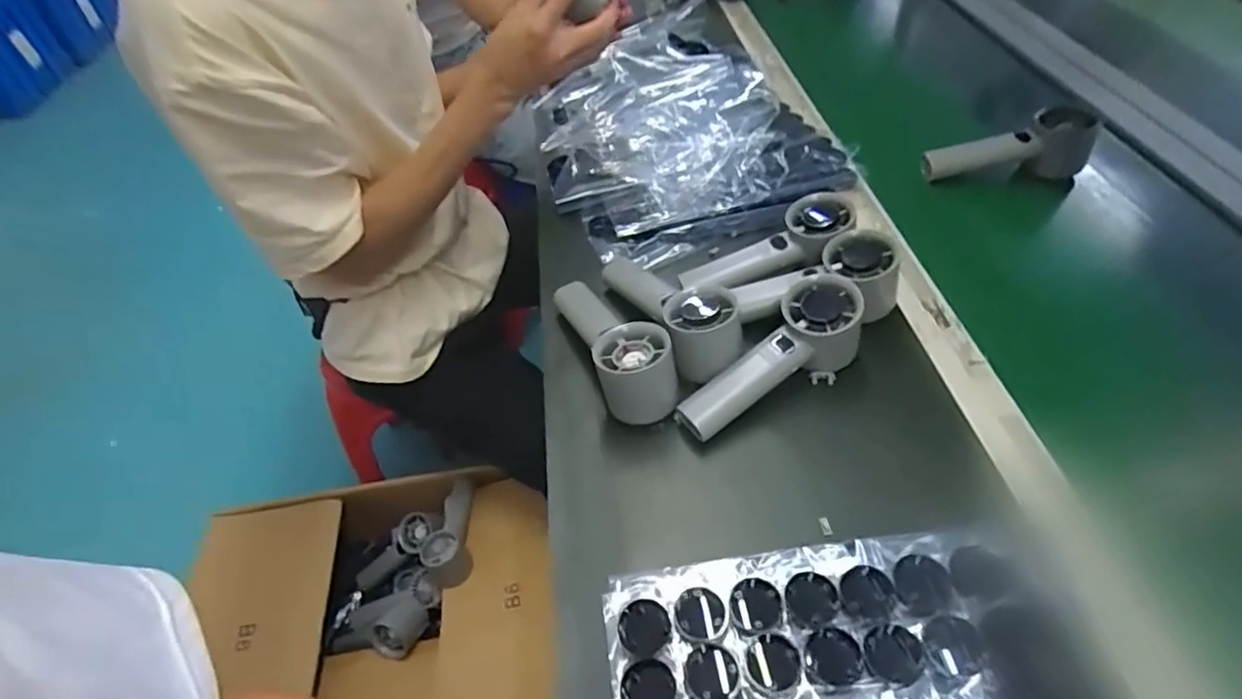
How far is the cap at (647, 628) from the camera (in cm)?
36.0
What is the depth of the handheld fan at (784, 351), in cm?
47.4
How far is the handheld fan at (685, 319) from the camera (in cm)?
52.4
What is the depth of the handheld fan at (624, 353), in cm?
49.5
